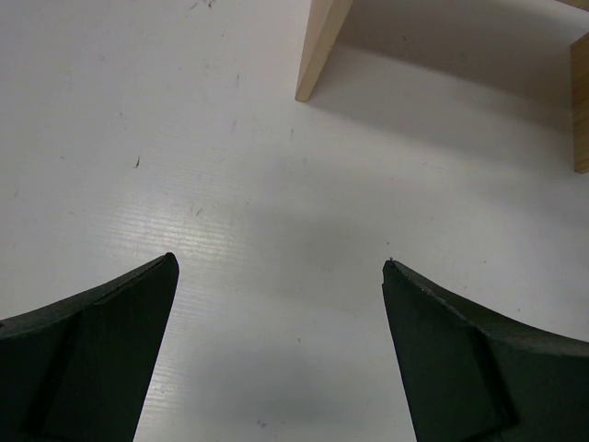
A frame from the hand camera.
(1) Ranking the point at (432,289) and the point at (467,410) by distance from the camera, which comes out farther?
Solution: The point at (432,289) is farther.
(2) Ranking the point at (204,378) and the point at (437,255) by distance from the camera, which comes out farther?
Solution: The point at (437,255) is farther.
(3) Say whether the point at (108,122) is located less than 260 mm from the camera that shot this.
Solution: No.
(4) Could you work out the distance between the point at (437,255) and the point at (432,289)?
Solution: Looks like 326 mm.
